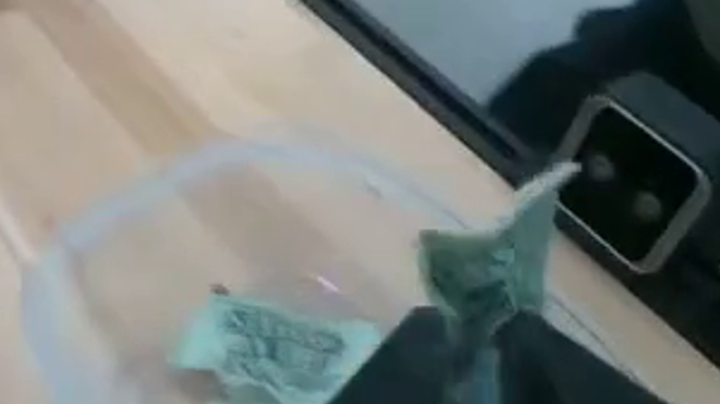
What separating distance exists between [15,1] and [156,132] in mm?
87

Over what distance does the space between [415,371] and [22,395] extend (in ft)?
0.471

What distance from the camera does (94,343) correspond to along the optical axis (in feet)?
0.675

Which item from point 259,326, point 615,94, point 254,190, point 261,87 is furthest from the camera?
point 261,87

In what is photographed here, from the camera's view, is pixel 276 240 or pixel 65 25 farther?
pixel 65 25

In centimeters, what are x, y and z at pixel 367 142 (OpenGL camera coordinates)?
(0.3, 2.1, -27.2)

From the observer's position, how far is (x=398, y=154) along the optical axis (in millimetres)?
270

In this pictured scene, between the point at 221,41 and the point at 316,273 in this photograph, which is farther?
the point at 221,41

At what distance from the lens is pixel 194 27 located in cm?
30.1

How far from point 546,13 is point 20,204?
5.978 feet

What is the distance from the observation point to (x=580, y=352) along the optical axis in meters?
0.089

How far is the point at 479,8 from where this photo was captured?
6.103 ft

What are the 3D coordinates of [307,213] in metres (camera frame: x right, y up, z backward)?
(-0.016, -0.004, -0.245)

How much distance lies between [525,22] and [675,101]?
1.706 metres

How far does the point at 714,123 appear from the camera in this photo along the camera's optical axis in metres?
0.216

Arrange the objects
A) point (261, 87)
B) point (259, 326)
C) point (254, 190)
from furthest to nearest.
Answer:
point (261, 87) → point (254, 190) → point (259, 326)

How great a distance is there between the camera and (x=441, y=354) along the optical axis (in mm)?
90

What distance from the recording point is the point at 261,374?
0.191 meters

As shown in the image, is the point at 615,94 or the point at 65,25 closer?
the point at 615,94

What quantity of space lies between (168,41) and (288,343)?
144mm

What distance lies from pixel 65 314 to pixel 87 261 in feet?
0.059

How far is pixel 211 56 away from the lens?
0.291m

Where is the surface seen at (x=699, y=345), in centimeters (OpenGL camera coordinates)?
(10.4, -4.4, -23.1)
